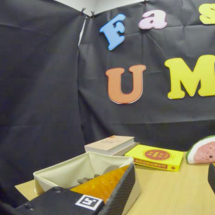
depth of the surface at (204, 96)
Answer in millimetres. Looks like 793 mm.
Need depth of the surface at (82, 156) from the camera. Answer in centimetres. That's 53.9 cm.
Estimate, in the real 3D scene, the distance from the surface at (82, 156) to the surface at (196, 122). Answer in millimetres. Roughly 719 mm in a straight line.
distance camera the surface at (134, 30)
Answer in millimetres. Around 1066 mm.
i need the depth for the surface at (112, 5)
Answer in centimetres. That's 129.5 cm.
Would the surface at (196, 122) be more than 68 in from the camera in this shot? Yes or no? no
